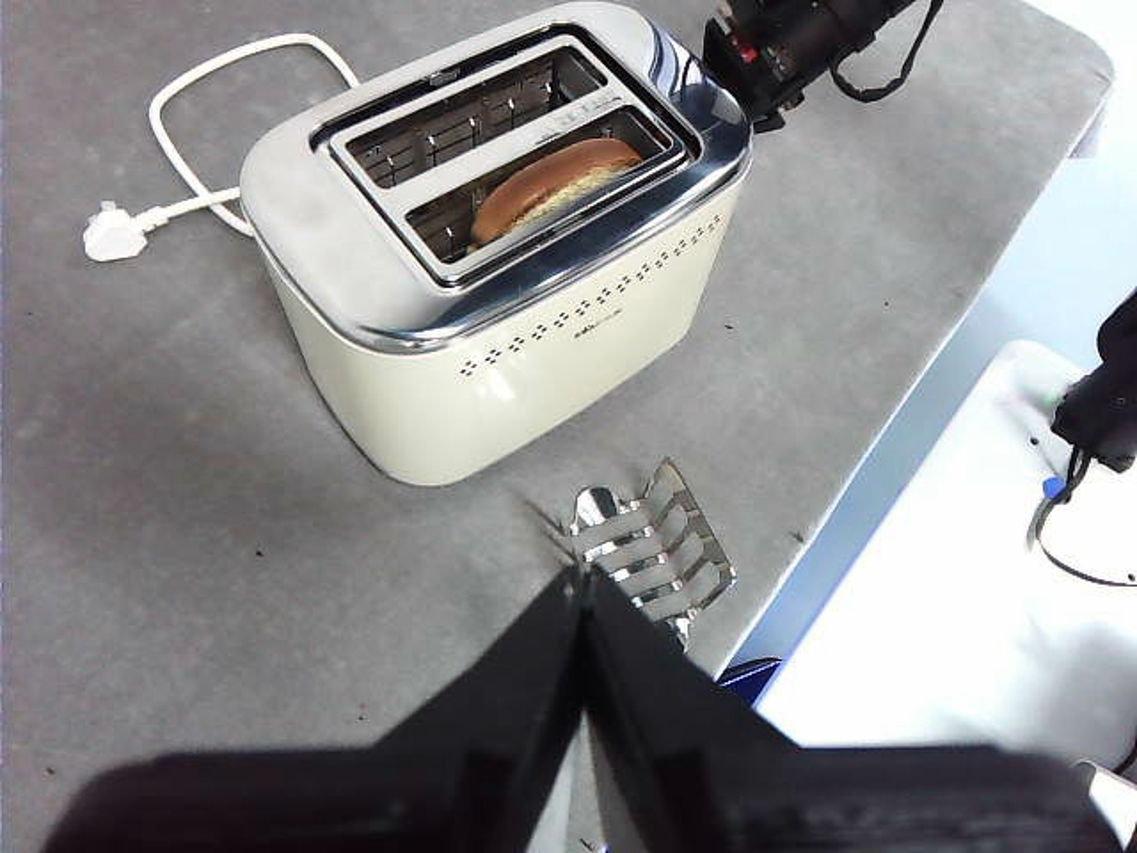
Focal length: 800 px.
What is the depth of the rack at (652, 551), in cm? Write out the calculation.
Physical size ~ 10.0 cm
Edge pixels: (602, 485), (696, 617)
Size in the image = sqrt((696 - 602)**2 + (617 - 485)**2) = 162 px
Distance from the camera = focal length * physical size / size in the image = 800 * 10.0 / 162 = 49.4 cm
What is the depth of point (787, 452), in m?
0.543
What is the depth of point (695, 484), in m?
0.526
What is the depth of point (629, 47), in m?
0.445
